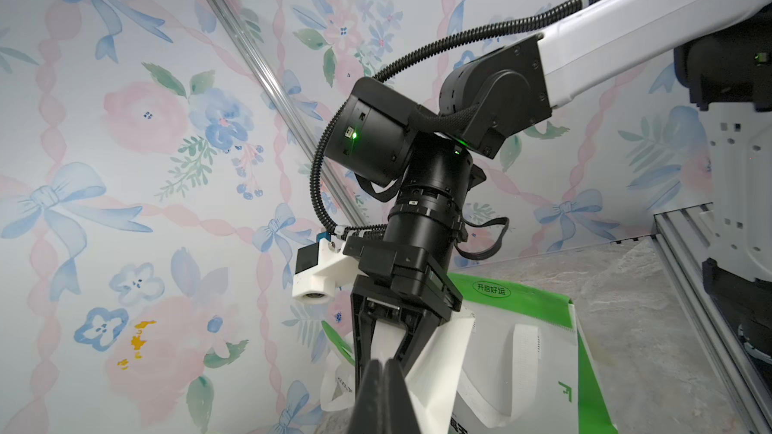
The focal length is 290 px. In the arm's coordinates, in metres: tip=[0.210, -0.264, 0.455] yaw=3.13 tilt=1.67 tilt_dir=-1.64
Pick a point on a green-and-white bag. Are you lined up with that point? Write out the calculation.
Green-and-white bag: pixel (529, 407)
Spot straight below the gripper: below the picture
Error right in the picture: about 0.022 m
Error up in the picture: about 0.155 m
Picture right, in the arm's axes = (cos(yaw), sin(yaw)) = (cos(3.13), sin(3.13)) = (-1.000, 0.012)
Picture up, in the arm's axes = (-sin(yaw), cos(yaw)) = (-0.012, -1.000)
Move = error right * picture right + error up * picture up = 0.022 * (-1.000, 0.012) + 0.155 * (-0.012, -1.000) = (-0.024, -0.155) m
Goal = tip + move = (0.210, -0.264) + (-0.024, -0.155) = (0.186, -0.419) m
Distance to move = sqrt((-0.024)^2 + (-0.155)^2) = 0.157 m
Lined up (within 0.02 m)? 0.157 >= 0.02, so no
